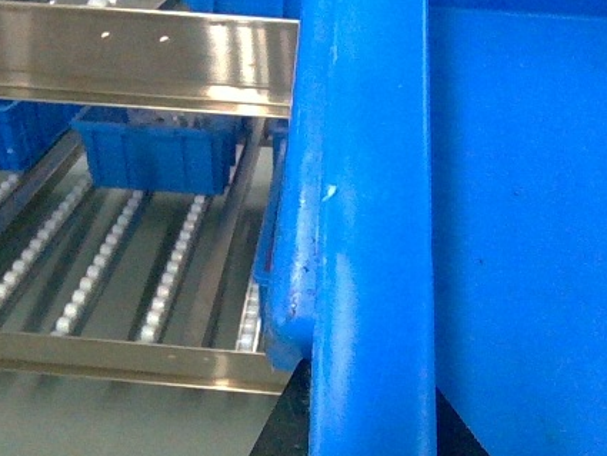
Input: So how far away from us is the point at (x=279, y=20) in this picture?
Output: About 17.5 in.
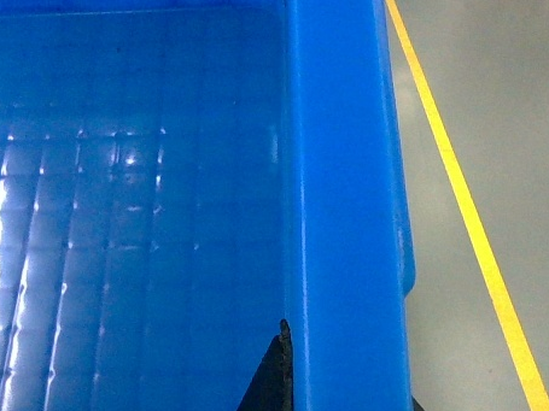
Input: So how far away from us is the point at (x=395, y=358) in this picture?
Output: About 2.6 in.
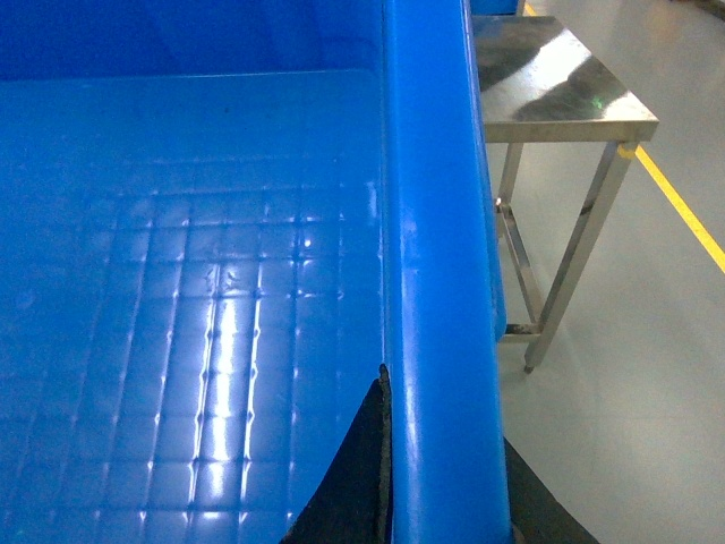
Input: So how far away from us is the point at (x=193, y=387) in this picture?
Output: About 8.8 in.
